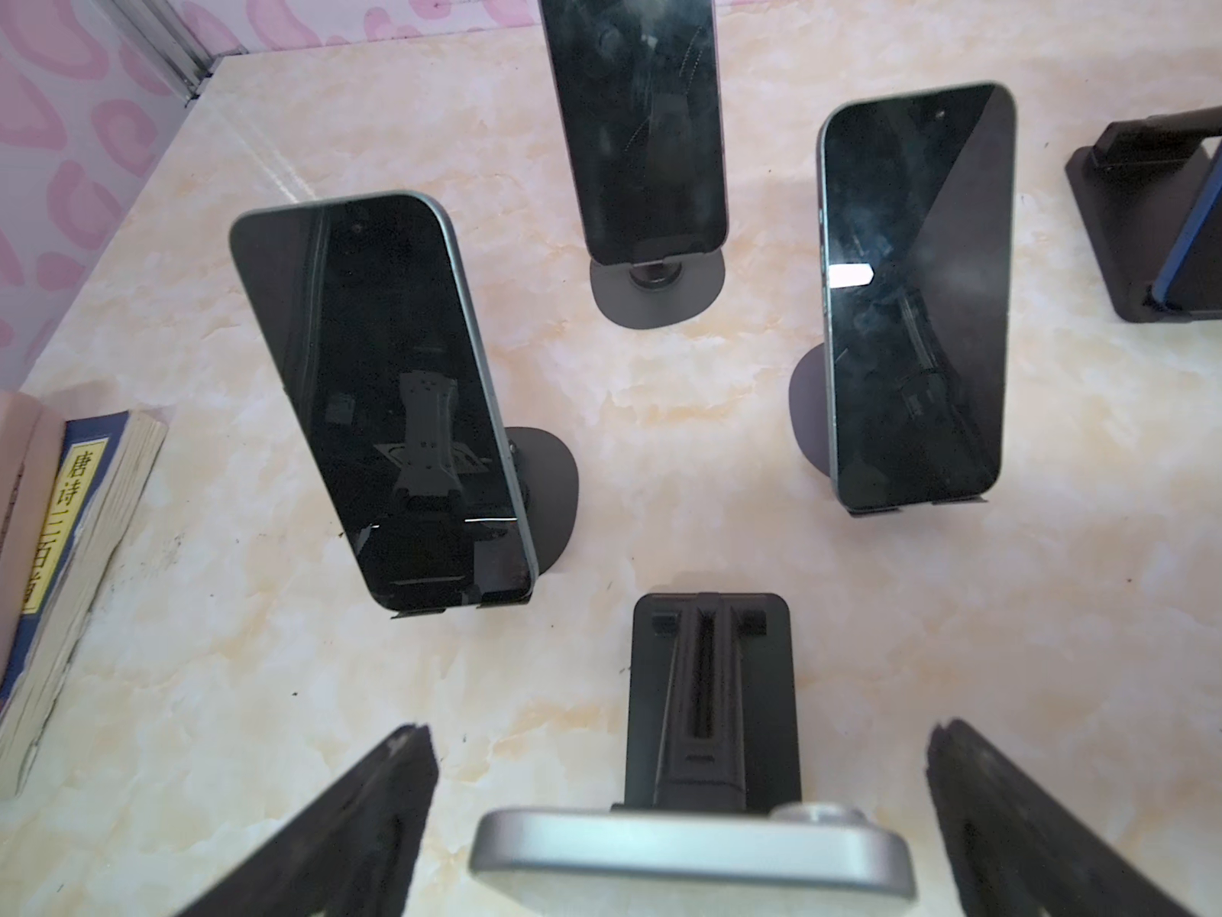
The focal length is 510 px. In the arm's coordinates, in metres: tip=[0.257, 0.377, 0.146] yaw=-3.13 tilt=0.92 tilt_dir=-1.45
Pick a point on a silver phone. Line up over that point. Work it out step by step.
Silver phone: at (693, 861)
Where the gripper would land: (705, 739)
Error right in the picture ≈ 0.005 m (measured parallel to the ground, though from here the point appears left of the landing spot)
Error up in the picture ≈ -0.012 m
Picture right, in the arm's axes = (cos(yaw), sin(yaw)) = (cos(-3.13), sin(-3.13)) = (-1.000, -0.012)
Picture up, in the arm's axes = (-sin(yaw), cos(yaw)) = (0.012, -1.000)
Move = error right * picture right + error up * picture up = 0.005 * (-1.000, -0.012) + (-0.012) * (0.012, -1.000) = (-0.005, 0.012) m
Goal = tip + move = (0.257, 0.377) + (-0.005, 0.012) = (0.252, 0.389) m
Length of the move = sqrt((-0.005)^2 + 0.012^2) = 0.013 m
Lined up before moving (within 0.02 m)? 0.013 < 0.02, so yes
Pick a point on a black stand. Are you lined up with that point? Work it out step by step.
Black stand: at (708, 700)
Where the gripper would land: (705, 739)
Error right in the picture ≈ 0.000 m
Error up in the picture ≈ 0.011 m
Picture right, in the arm's axes = (cos(yaw), sin(yaw)) = (cos(-3.13), sin(-3.13)) = (-1.000, -0.012)
Picture up, in the arm's axes = (-sin(yaw), cos(yaw)) = (0.012, -1.000)
Move = error right * picture right + error up * picture up = 0.000 * (-1.000, -0.012) + 0.011 * (0.012, -1.000) = (0.000, -0.011) m
Goal = tip + move = (0.257, 0.377) + (0.000, -0.011) = (0.257, 0.366) m
Length of the move = sqrt(0.000^2 + (-0.011)^2) = 0.011 m
Lined up (within 0.02 m)? 0.011 < 0.02, so yes
